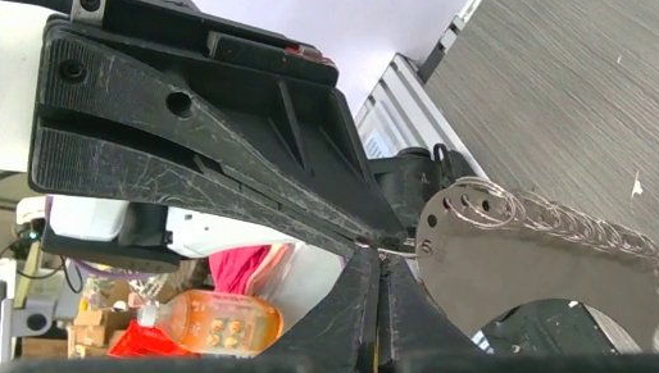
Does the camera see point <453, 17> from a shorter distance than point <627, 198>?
nope
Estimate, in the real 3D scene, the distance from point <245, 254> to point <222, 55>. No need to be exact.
approx. 788 mm
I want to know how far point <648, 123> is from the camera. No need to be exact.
approx. 430 mm
